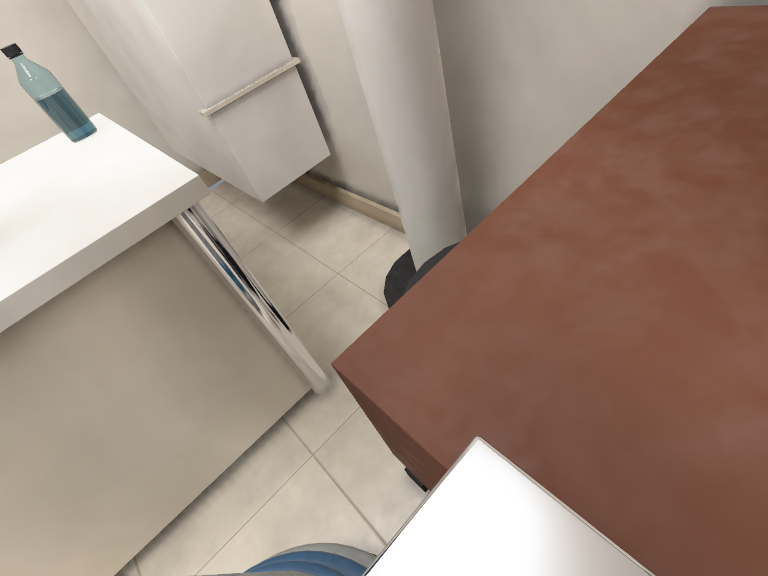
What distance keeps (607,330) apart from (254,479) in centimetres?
109.4

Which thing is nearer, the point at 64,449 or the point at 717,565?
the point at 717,565

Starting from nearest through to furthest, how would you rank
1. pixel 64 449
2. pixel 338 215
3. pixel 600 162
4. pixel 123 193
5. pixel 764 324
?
1. pixel 764 324
2. pixel 600 162
3. pixel 123 193
4. pixel 64 449
5. pixel 338 215

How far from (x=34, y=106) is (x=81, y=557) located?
6.315ft

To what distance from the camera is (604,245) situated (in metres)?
0.323

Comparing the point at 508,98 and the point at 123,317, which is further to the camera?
the point at 508,98

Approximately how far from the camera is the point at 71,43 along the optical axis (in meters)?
1.791

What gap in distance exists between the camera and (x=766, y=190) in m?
0.317

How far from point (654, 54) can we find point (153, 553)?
5.127 feet

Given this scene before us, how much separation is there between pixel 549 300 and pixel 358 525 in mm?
879

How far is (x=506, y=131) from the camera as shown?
97.0 cm

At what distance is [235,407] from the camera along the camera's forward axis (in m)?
1.032

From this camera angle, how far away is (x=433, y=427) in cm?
26.1

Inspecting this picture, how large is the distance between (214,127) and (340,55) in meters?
0.476

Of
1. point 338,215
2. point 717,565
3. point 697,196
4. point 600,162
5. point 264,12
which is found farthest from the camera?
point 338,215

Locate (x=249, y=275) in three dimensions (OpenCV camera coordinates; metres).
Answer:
(-0.298, -0.028, 0.869)

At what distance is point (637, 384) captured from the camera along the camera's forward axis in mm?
245

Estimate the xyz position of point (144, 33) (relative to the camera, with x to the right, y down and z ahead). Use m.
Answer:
(-0.727, -0.773, 1.193)

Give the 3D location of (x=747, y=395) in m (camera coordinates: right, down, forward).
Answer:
(0.208, 0.062, 0.225)

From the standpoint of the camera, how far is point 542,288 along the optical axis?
1.021 ft

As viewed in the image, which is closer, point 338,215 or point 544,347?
point 544,347

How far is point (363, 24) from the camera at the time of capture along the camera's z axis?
725mm

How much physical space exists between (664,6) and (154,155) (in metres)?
0.939
